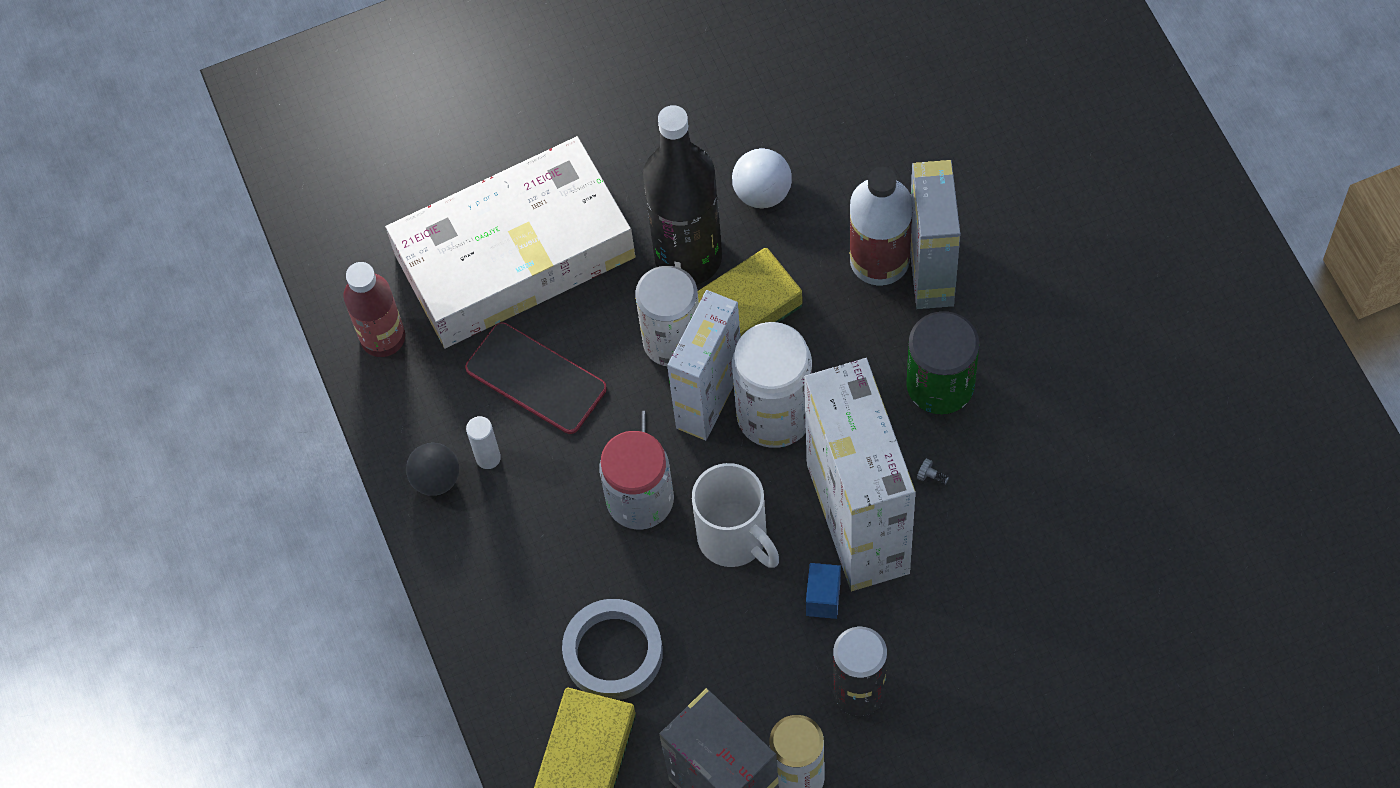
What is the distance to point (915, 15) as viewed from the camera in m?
3.045

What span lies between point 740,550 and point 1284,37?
5.351 ft

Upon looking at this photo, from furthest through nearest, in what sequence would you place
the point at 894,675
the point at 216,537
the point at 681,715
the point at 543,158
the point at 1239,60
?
the point at 1239,60
the point at 216,537
the point at 543,158
the point at 894,675
the point at 681,715

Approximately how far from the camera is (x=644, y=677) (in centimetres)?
270.1

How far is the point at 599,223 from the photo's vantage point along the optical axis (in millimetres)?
2873

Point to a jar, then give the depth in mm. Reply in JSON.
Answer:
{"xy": [771, 384], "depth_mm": 2690}

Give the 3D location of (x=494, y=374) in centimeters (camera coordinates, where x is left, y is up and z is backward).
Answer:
(22.5, 2.1, -287.0)

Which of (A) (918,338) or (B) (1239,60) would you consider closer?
(A) (918,338)

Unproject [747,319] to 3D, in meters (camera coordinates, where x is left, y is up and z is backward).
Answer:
(-0.052, 0.081, -2.851)

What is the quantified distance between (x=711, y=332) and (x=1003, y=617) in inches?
16.79

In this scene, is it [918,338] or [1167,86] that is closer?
[918,338]

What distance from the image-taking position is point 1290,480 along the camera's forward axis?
278.2cm

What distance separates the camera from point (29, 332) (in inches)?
151.23

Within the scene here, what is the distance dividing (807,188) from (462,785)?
1045mm

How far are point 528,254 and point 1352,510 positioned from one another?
0.923 m

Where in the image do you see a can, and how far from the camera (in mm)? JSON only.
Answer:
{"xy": [942, 362], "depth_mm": 2738}

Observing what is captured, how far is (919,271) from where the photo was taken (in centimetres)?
280.4

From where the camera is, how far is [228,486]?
3.723 metres

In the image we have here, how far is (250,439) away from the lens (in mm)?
3752
